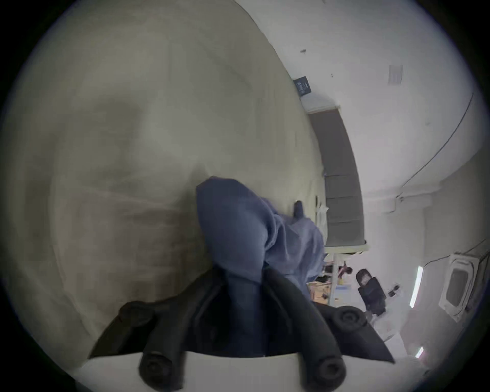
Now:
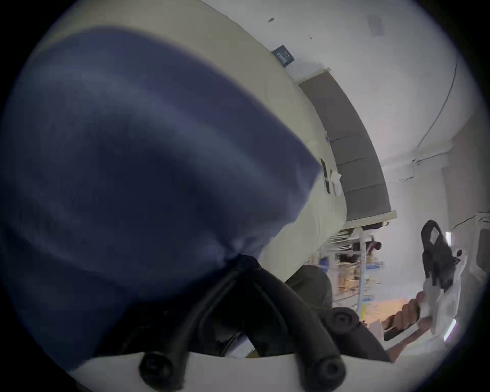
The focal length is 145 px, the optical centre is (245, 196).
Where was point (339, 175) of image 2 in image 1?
[327, 208]
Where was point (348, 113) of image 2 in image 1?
[346, 154]
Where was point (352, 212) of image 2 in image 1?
[331, 241]
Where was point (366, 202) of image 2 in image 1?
[344, 233]
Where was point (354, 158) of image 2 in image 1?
[342, 195]
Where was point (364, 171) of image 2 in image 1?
[348, 208]
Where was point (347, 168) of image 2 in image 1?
[334, 202]
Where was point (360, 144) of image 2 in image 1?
[350, 184]
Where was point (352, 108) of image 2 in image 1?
[351, 150]
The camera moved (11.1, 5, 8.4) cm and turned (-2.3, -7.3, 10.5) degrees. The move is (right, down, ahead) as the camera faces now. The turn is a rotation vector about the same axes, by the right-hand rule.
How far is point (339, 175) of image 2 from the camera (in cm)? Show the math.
In image 1: (327, 208)
Lens distortion: too large to triangulate
Depth ≈ 64.2 cm
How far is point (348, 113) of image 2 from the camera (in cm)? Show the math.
In image 1: (346, 154)
Lens distortion: too large to triangulate
Depth ≈ 66.9 cm
